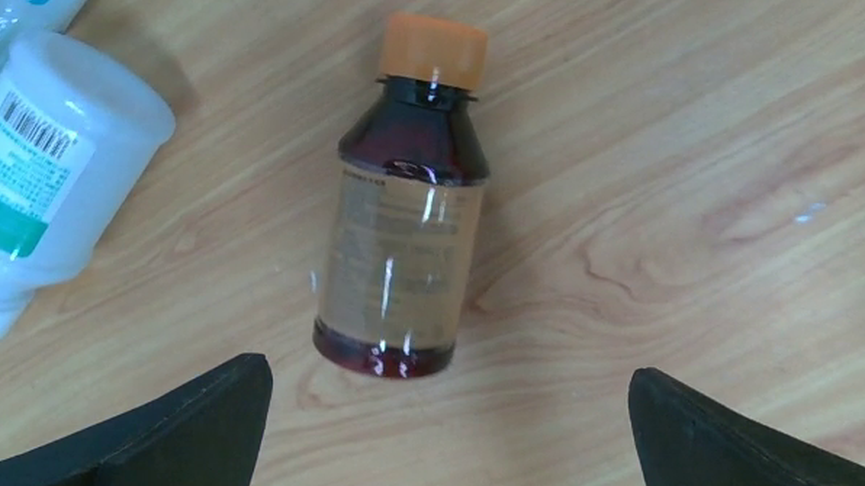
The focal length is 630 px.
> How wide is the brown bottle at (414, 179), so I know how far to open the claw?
3.8 centimetres
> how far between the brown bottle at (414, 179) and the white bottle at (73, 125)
9.4 centimetres
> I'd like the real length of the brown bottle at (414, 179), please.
9.8 centimetres
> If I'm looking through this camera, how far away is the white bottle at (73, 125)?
16.8 centimetres
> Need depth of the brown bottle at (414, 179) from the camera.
16.3 centimetres
